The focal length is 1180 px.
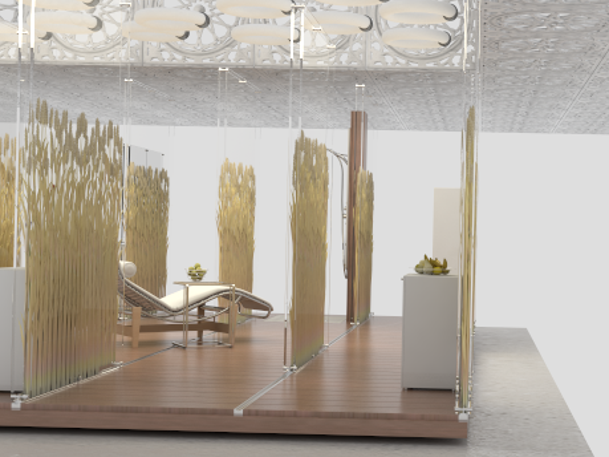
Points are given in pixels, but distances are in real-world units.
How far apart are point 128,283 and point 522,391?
136 inches

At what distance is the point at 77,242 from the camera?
7.62 m

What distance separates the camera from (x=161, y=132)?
14178mm

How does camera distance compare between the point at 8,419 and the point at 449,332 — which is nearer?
the point at 8,419

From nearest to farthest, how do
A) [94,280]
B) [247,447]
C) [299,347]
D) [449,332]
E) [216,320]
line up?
1. [247,447]
2. [449,332]
3. [94,280]
4. [299,347]
5. [216,320]

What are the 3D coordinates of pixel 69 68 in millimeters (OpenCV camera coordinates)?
(-1419, -975, 7420)

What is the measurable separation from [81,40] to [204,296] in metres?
3.35

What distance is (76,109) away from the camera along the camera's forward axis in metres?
7.55

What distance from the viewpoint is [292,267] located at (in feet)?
27.8

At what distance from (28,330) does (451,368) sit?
8.40 feet

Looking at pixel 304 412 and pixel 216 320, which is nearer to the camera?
pixel 304 412

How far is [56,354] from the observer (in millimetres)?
7294

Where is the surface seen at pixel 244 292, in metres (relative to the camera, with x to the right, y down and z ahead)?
(-0.52, 0.58, 10.63)

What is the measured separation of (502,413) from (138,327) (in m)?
3.65

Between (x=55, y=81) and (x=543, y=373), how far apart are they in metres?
4.87

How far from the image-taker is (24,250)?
6.96 m

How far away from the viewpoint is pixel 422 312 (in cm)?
746

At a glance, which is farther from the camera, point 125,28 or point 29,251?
point 125,28

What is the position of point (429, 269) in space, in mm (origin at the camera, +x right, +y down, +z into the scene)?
(810, 264, 7613)

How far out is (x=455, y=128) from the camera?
19.4 metres

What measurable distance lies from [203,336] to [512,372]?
3036 mm

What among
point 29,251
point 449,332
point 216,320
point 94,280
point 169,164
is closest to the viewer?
point 29,251

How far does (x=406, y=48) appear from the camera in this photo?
1288 centimetres
